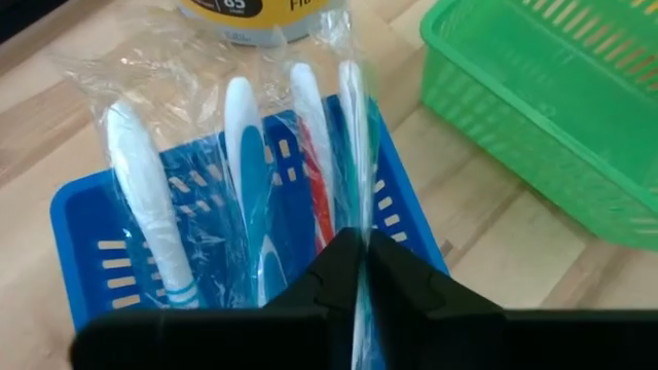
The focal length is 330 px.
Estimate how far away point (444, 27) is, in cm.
14.0
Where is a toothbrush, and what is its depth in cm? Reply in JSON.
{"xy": [134, 153], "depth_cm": 10.2}
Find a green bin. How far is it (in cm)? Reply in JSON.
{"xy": [540, 76], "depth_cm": 18.9}
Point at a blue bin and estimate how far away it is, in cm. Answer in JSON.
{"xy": [101, 276], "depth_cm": 11.1}
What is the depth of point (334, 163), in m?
0.111
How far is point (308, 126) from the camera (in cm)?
11.1
